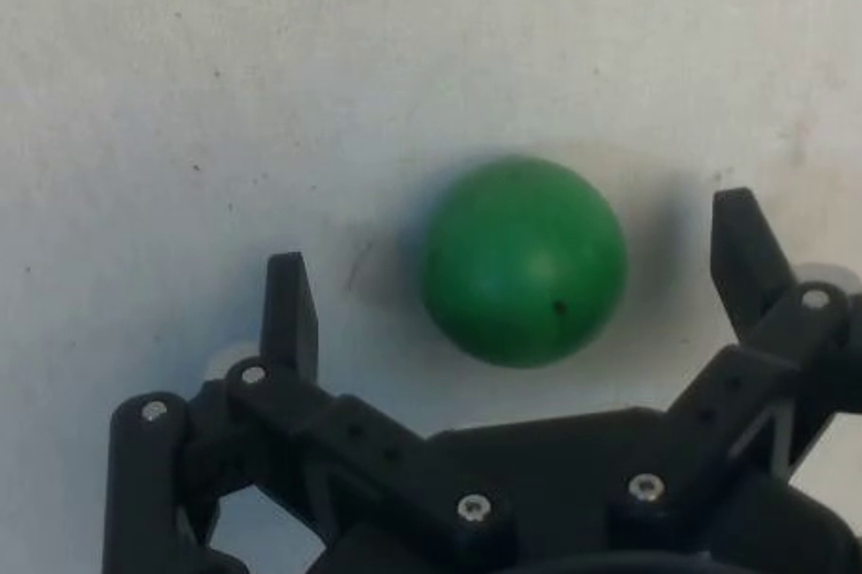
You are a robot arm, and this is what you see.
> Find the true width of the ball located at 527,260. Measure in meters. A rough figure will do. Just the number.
0.04
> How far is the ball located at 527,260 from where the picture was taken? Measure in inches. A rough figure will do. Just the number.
9
